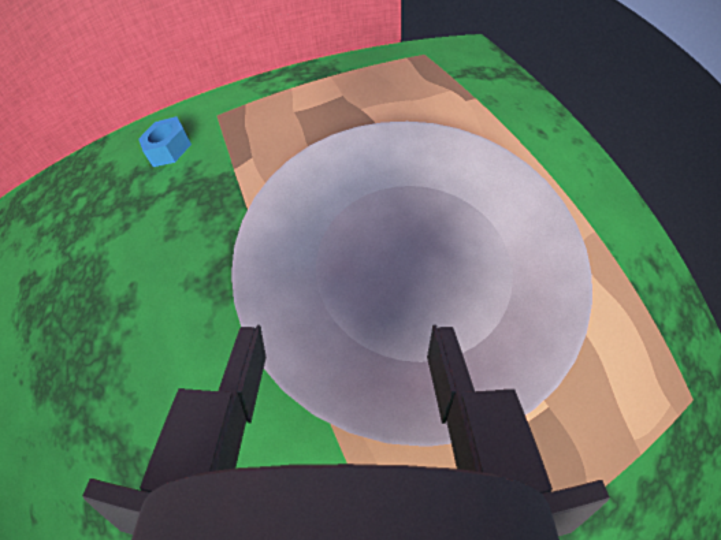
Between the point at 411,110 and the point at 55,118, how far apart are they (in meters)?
0.60

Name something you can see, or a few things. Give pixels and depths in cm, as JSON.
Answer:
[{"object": "nut", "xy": [166, 148], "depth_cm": 26.0}, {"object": "plate", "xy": [407, 267], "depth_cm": 21.6}]

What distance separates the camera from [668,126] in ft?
5.69

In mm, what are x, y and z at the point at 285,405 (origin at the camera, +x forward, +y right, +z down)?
(184, -39, 72)

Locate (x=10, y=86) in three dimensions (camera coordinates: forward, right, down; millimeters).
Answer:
(351, -556, -309)

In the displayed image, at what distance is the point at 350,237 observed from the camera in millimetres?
227

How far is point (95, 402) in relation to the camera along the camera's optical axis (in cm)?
18.2

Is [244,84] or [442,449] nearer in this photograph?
[442,449]

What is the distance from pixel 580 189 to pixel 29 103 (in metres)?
0.76

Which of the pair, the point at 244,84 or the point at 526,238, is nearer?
the point at 526,238

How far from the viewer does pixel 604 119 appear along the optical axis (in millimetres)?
1707

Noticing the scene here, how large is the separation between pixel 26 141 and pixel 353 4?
62.6 cm

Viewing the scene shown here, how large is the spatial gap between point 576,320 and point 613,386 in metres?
0.05

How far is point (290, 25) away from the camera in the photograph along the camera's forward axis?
0.51 m

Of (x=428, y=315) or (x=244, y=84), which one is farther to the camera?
(x=244, y=84)

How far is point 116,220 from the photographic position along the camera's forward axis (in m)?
0.25

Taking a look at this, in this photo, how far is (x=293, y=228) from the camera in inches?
8.78

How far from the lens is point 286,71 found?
330mm
